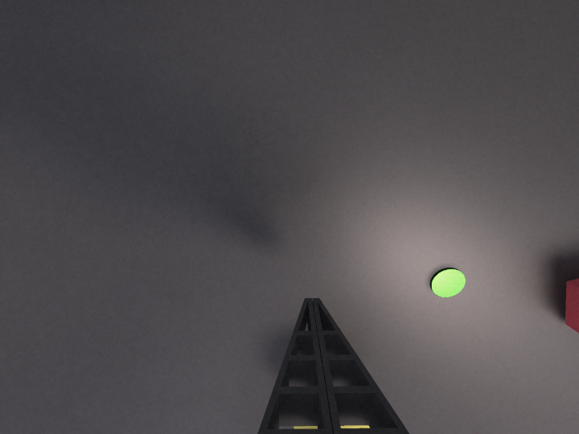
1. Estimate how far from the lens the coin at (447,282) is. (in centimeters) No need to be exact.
15
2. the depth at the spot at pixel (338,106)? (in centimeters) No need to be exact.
12
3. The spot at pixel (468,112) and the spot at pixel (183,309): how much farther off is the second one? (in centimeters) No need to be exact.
4
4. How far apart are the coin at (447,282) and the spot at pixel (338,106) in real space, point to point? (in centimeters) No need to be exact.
13
